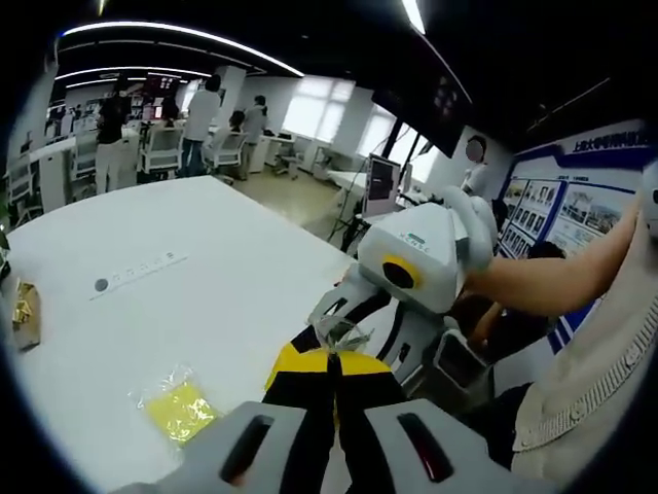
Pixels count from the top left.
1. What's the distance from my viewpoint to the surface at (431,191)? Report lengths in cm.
412.8 cm
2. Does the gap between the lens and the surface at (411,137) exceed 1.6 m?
yes
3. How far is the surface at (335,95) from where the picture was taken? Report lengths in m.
4.293 m
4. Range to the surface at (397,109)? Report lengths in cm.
60.0 cm
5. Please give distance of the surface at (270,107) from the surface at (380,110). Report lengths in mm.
2974 mm
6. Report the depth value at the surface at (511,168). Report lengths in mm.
3028 mm
